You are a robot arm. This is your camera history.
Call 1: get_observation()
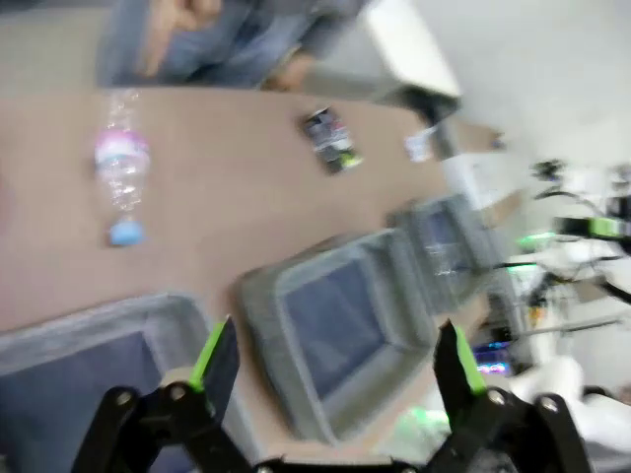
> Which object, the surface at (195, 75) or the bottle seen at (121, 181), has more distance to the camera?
surface at (195, 75)
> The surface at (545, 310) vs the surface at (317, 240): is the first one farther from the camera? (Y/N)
Y.
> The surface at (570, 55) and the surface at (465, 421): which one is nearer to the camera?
surface at (465, 421)
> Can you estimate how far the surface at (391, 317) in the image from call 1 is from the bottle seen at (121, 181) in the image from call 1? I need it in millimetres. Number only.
463
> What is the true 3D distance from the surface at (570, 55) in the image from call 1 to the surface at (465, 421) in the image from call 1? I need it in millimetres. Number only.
3664
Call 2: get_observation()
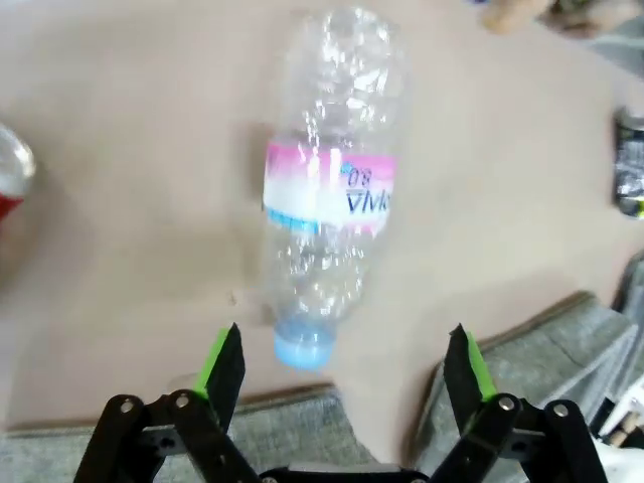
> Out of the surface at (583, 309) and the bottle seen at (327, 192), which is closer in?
bottle seen at (327, 192)
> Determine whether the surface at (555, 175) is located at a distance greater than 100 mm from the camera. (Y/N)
Y.
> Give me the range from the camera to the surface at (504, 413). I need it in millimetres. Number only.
87
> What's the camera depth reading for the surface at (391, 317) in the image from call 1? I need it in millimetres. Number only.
595
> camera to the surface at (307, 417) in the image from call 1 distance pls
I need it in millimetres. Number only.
383
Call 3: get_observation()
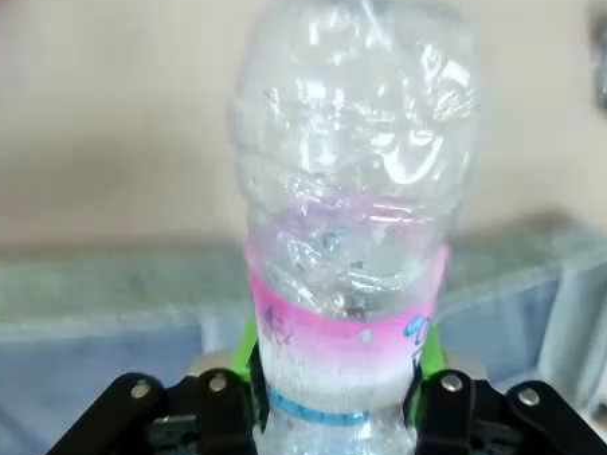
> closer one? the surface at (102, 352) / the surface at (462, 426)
surface at (462, 426)
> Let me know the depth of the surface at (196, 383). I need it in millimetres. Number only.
110
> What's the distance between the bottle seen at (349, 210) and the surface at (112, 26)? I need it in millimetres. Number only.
220
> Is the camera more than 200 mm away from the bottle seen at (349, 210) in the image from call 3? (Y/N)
N.
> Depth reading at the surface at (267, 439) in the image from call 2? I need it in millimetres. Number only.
201
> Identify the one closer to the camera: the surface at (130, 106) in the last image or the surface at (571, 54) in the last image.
surface at (130, 106) in the last image
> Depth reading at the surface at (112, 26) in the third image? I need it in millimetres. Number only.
244
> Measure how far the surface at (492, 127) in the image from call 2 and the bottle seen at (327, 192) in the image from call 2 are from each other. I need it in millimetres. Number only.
152
